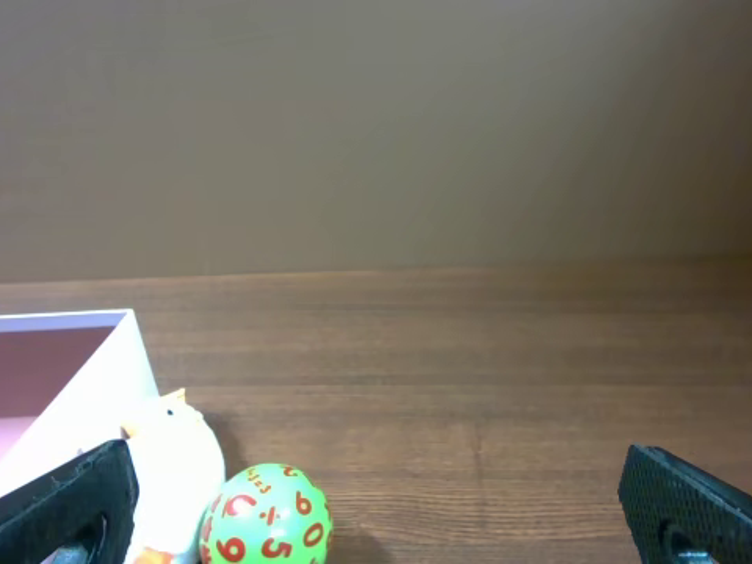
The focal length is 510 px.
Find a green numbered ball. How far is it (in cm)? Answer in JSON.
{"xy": [267, 517], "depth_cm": 23.6}
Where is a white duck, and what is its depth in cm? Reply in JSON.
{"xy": [171, 469], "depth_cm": 27.1}
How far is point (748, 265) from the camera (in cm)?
61.7
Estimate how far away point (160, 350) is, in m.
0.489
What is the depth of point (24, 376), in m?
0.382
